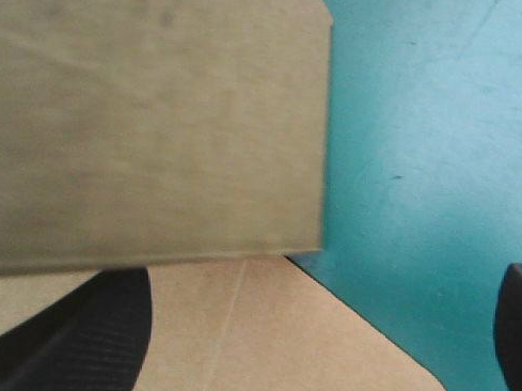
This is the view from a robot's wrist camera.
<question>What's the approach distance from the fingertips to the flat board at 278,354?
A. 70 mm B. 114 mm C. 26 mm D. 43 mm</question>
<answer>A</answer>
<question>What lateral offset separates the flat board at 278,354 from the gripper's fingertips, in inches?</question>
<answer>left by 0.7 in</answer>
